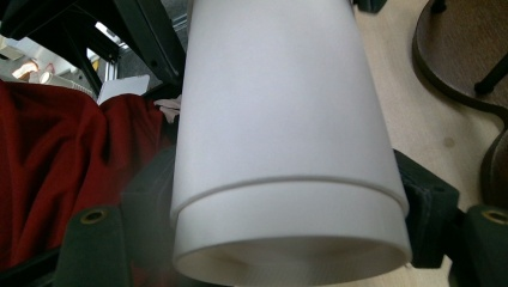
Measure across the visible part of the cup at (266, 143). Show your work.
Real size ≈ 5.5 cm
Endpoints: (177, 143), (389, 143)
Size in pixels = 389 - 177 = 212 px
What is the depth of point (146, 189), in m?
0.07
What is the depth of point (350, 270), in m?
0.08
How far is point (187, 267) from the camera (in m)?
0.07
